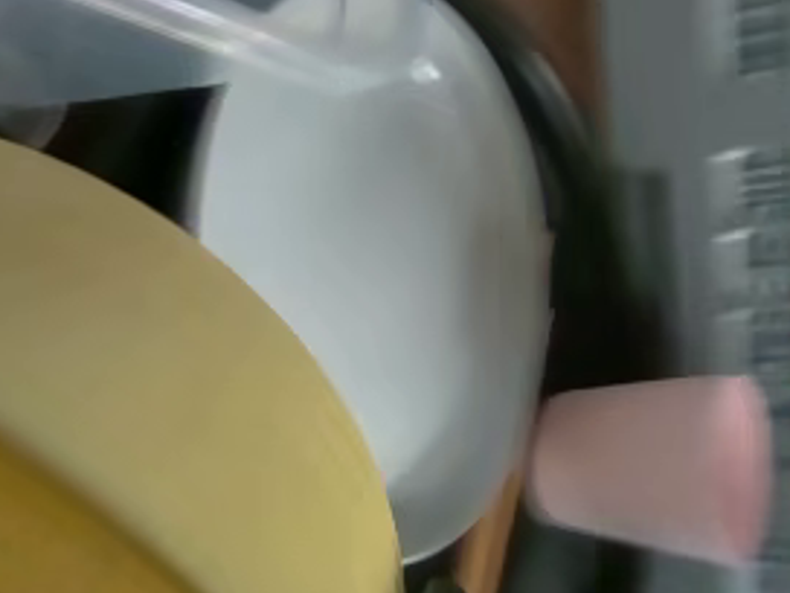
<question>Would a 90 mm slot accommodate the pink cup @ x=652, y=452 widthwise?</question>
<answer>Yes.</answer>
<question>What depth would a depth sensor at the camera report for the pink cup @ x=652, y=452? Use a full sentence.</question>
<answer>From the look of it, the pink cup @ x=652, y=452 is 364 mm from the camera.</answer>
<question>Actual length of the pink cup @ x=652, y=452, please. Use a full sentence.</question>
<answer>The overall length of the pink cup @ x=652, y=452 works out to 96 mm.</answer>
